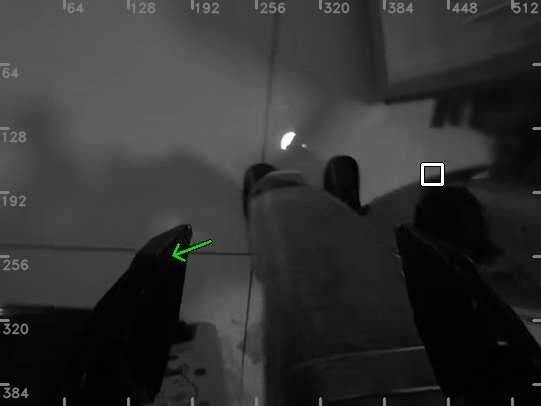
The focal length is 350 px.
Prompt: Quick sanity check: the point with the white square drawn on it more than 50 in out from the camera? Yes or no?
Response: no

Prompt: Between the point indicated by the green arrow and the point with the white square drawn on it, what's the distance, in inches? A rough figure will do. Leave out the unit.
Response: 27

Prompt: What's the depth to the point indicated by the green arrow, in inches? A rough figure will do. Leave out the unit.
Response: 4

